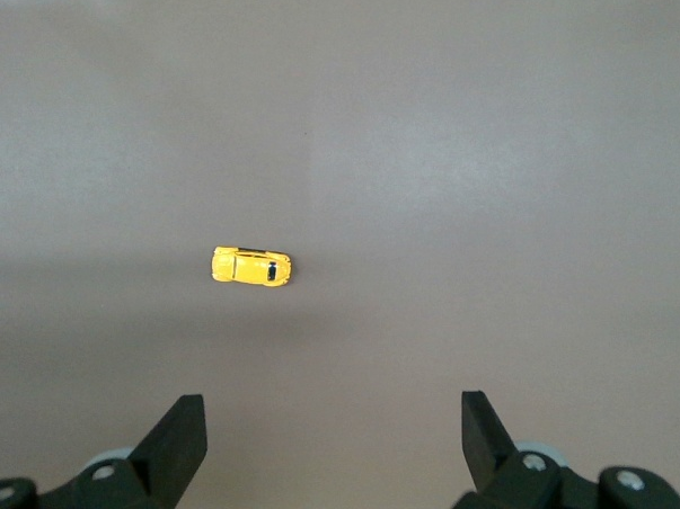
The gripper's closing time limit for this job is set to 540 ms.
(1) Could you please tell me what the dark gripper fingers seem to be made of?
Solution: They seem to be made of black plastic, with metal screws.
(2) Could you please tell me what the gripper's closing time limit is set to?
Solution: 540 ms
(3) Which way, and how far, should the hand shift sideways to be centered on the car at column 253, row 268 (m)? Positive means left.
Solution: 0.129
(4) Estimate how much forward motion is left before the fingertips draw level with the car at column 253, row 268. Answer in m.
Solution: 0.406
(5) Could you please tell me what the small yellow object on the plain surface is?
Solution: It is a small yellow toy car.
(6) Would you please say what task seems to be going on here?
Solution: The gripper seems to be approaching a small toy on a flat surface, perhaps to pick it up.
